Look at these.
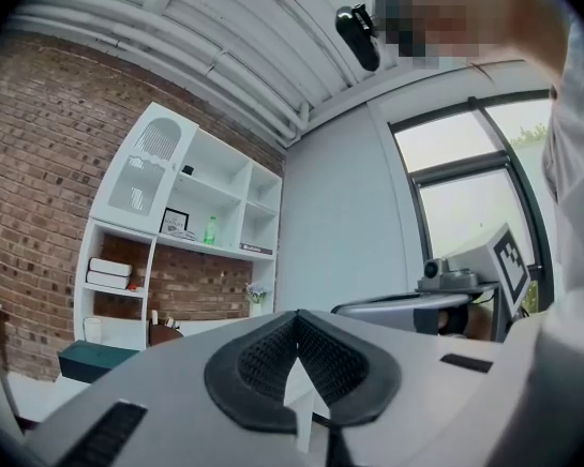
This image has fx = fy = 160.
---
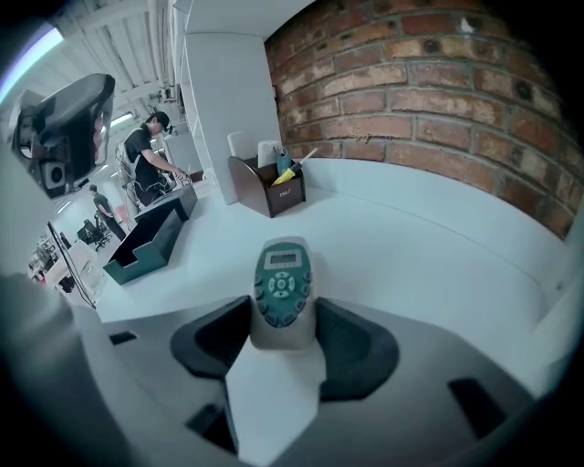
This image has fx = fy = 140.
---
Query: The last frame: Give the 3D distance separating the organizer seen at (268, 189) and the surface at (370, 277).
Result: 203 millimeters.
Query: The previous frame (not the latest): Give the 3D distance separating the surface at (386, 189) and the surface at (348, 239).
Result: 432 millimeters.
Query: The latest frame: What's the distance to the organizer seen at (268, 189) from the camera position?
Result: 237 millimeters.
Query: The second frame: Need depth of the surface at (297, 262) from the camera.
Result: 110 millimeters.
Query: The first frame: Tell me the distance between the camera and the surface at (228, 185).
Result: 1148 millimeters.
